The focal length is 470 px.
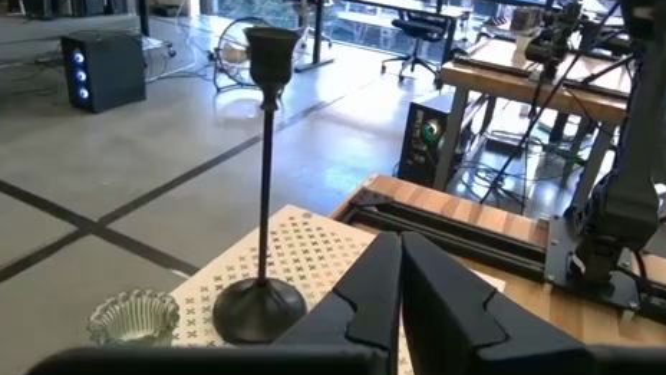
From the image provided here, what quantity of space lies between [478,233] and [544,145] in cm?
246.1

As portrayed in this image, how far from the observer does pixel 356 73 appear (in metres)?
4.718

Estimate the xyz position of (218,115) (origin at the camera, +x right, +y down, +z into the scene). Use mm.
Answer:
(-832, -528, 3446)

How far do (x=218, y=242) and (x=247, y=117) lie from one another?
1552 mm

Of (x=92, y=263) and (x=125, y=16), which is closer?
(x=92, y=263)

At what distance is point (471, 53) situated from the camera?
2.115 meters

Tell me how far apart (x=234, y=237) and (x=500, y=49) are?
1.605 meters

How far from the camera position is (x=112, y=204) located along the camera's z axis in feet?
7.577

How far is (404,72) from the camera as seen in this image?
15.727 ft

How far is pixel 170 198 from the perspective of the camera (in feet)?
7.859

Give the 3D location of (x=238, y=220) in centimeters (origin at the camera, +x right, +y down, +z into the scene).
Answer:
(-45.3, 15.8, 229.1)

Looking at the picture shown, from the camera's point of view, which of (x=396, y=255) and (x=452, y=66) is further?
(x=452, y=66)

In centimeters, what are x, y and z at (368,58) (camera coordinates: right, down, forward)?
(38.6, -140.9, 502.2)

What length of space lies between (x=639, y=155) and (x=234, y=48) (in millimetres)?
3706

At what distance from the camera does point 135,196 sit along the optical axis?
2394mm

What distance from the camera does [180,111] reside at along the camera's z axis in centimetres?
345.7

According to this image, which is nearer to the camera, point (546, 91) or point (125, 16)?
point (546, 91)

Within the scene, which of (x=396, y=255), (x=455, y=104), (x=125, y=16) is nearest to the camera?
(x=396, y=255)

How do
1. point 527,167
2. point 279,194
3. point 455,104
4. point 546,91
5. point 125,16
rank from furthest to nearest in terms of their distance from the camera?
1. point 125,16
2. point 527,167
3. point 279,194
4. point 455,104
5. point 546,91

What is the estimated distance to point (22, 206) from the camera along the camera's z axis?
2.230 m

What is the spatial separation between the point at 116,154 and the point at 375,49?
10.195ft

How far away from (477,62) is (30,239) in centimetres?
205.0

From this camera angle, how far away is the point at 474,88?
1.818 metres
